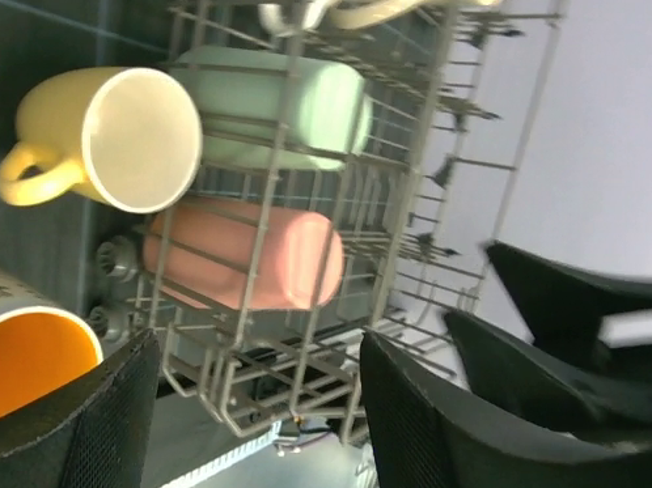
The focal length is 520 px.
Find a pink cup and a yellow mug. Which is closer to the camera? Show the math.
Pink cup: pixel (296, 236), depth ≈ 30.4 cm
Yellow mug: pixel (109, 134), depth ≈ 34.4 cm
Comparison: 30.4 < 34.4
Answer: pink cup
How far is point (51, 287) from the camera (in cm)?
38.1
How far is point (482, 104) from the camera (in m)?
0.791
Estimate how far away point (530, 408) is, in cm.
28.2
